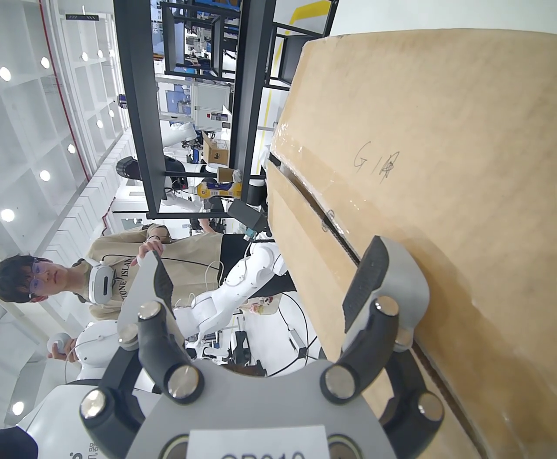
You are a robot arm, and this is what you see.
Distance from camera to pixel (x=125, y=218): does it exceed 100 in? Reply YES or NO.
YES.
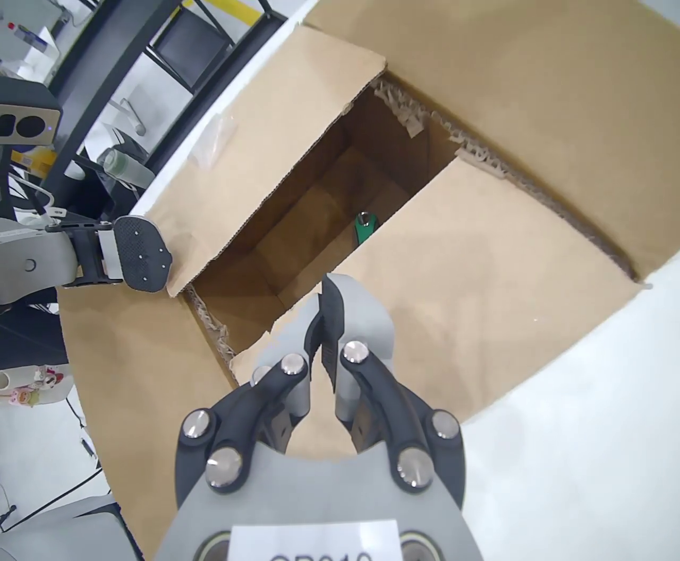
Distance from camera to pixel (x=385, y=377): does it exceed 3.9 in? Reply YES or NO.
NO.
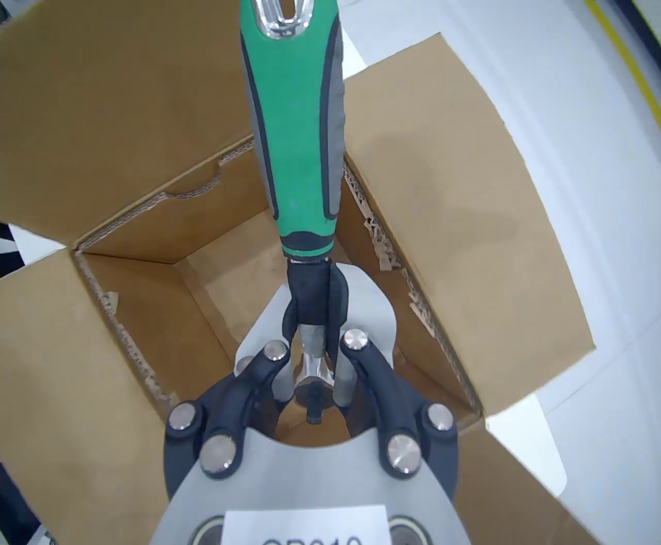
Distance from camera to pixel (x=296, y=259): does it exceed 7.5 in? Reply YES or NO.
NO.
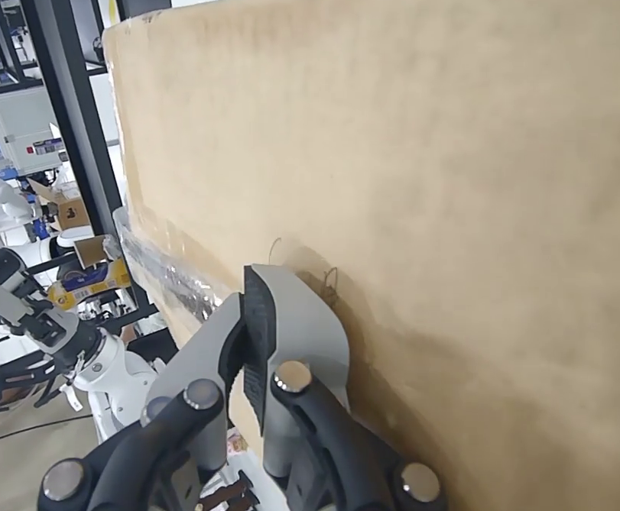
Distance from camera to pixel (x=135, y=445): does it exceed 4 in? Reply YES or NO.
NO.
